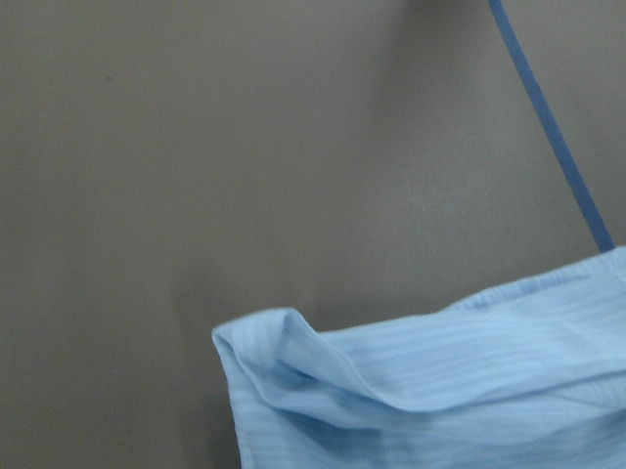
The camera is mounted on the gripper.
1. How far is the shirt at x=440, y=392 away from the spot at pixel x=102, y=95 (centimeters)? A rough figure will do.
26
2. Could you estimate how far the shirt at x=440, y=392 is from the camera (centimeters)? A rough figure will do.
21
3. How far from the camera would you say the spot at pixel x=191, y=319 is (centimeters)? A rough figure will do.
23
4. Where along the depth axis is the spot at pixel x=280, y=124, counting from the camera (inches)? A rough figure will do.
11
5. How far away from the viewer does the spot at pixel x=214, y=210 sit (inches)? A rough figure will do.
10
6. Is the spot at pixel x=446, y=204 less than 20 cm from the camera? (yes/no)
No.
